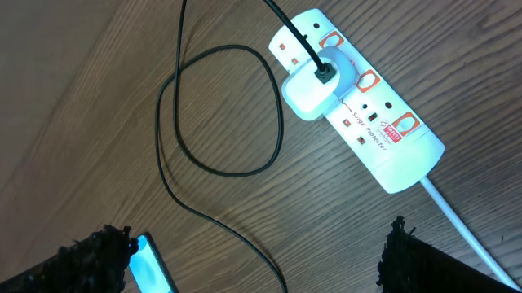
I'm trying to aim at the phone — tell me the sideways and up/down shift. Report lengths in cm. Answer in JSON. Use signs: + is left and up.
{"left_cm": 18.4, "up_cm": -29.1}
What forward advance puts the fingertips level with the phone, in cm? Answer in JSON.
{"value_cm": 23.7}
